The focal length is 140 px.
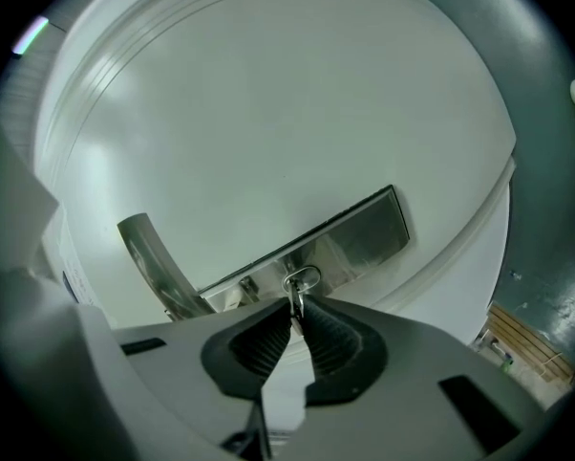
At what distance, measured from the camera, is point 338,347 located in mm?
66

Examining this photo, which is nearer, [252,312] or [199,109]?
[252,312]

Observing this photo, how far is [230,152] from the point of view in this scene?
0.130 m

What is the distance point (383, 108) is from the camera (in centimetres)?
11.7

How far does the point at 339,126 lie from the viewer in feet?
0.411

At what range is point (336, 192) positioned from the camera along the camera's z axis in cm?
14.1

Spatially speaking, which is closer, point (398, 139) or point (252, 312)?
point (252, 312)

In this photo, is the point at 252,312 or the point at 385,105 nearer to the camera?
the point at 252,312

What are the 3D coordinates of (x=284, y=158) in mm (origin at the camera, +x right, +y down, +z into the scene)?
(-4, -71, 133)

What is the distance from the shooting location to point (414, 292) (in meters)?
0.204

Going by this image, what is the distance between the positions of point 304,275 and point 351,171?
0.122 meters

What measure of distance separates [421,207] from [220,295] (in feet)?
0.903

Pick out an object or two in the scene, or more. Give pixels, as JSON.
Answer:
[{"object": "wire ring", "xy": [304, 275]}, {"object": "key", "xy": [296, 301]}]

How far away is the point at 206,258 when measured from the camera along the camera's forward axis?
0.153 m

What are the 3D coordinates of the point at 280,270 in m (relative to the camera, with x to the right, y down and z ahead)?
(-0.008, 0.041, 0.148)

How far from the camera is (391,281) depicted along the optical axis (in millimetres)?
165

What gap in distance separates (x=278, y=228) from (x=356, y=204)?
3.43 inches

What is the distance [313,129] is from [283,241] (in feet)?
0.393
